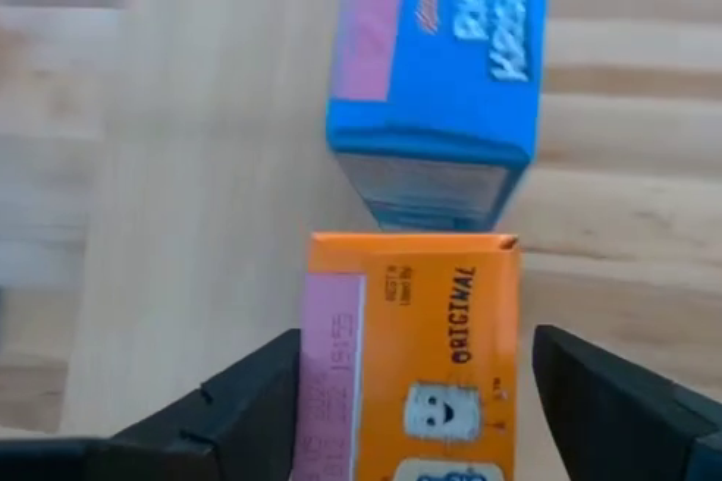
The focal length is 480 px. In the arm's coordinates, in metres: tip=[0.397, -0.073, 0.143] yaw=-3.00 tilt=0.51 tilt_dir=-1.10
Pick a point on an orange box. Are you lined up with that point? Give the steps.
Orange box: at (410, 383)
Spot straight below the gripper: (427, 345)
Gap right in the image ≈ -0.002 m
Gap up in the image ≈ -0.006 m
Image right, in the arm's axes = (cos(yaw), sin(yaw)) = (cos(-3.00), sin(-3.00)) = (-0.990, -0.141)
Image up, in the arm's axes = (-sin(yaw), cos(yaw)) = (0.141, -0.990)
Move = gap right × image right + gap up × image up = -0.002 × (-0.990, -0.141) + (-0.006) × (0.141, -0.990) = (0.001, 0.006) m
Target = tip + move = (0.397, -0.073) + (0.001, 0.006) = (0.398, -0.067) m
Distance to move = √(0.001² + 0.006²) = 0.006 m
Lined up (within 0.02 m)? 0.006 < 0.02, so yes
